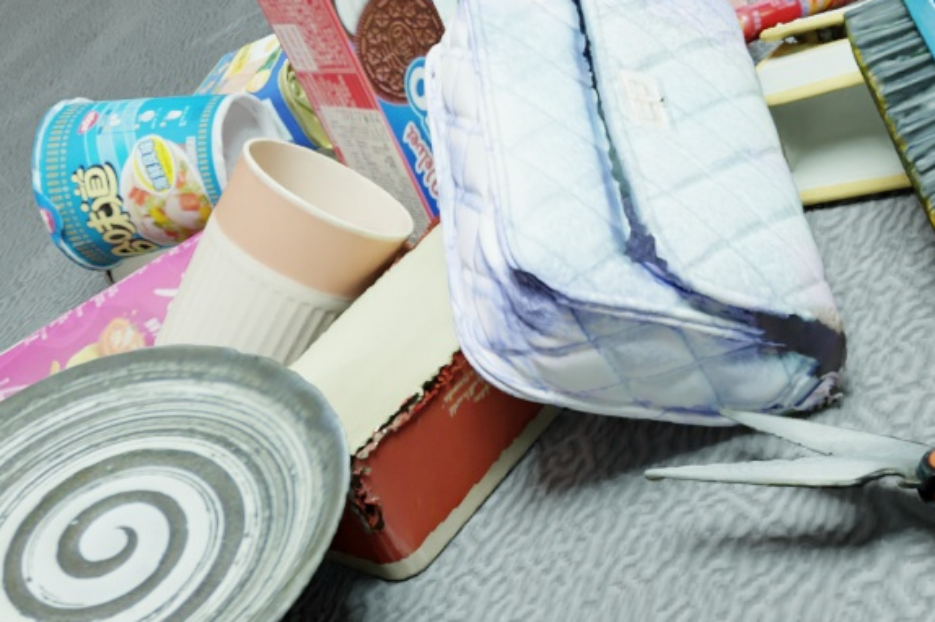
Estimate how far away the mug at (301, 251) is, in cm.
68.0
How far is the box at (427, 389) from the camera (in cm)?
60.7
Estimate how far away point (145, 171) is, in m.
0.763
